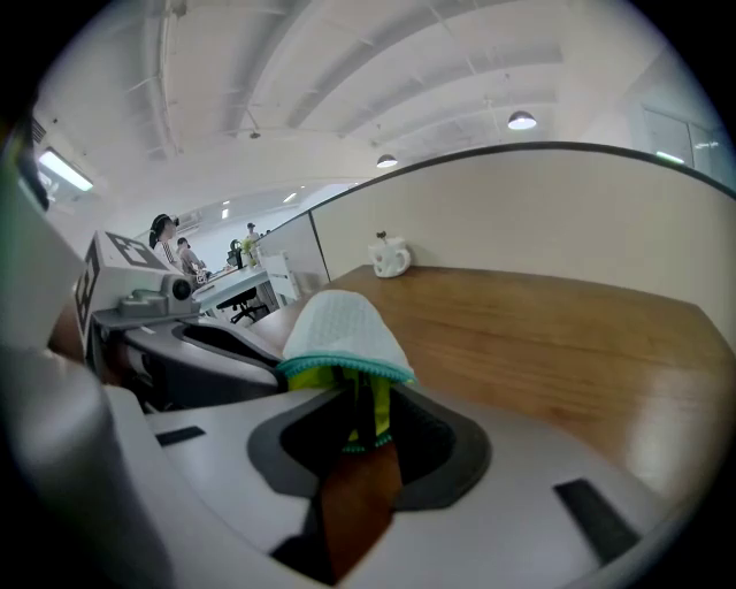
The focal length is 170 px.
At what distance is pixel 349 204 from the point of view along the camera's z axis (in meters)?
0.549

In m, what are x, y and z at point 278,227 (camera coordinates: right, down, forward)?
(-0.594, -0.439, 0.999)

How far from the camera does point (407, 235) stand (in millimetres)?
463

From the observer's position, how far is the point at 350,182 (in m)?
4.316

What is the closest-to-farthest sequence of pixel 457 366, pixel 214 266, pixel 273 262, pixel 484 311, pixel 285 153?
1. pixel 457 366
2. pixel 484 311
3. pixel 273 262
4. pixel 285 153
5. pixel 214 266

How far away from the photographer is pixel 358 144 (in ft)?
13.078

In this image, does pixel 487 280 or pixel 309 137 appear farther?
pixel 309 137

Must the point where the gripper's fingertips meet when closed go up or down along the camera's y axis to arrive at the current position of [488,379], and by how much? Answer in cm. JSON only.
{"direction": "down", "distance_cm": 3.1}

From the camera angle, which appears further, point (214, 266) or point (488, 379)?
point (214, 266)

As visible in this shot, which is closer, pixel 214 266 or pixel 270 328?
pixel 270 328

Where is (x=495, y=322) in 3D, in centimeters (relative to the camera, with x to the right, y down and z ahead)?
(17.2, 3.8, 21.1)

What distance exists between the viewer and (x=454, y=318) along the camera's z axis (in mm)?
245

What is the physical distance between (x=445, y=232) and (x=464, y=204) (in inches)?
3.18

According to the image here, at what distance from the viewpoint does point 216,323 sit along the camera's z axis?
0.384 ft

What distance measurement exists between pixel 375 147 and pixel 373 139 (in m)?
0.390

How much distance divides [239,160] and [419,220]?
4496mm

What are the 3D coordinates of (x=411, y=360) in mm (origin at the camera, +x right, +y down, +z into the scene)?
(47, 77, 196)

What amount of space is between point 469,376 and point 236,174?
15.470 feet

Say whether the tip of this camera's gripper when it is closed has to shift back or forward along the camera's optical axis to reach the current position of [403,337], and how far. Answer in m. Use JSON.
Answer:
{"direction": "forward", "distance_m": 0.130}

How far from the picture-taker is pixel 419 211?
16.05 inches

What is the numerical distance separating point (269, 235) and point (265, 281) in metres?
0.369

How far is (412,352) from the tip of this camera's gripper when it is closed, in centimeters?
11.7

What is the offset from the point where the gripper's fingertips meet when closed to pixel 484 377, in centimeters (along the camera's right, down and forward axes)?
(12.1, 3.0, 4.1)

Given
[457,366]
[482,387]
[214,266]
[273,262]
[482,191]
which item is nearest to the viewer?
[482,387]

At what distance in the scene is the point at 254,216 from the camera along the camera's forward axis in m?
3.861

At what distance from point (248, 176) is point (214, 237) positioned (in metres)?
1.760

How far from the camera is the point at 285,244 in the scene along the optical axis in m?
1.034
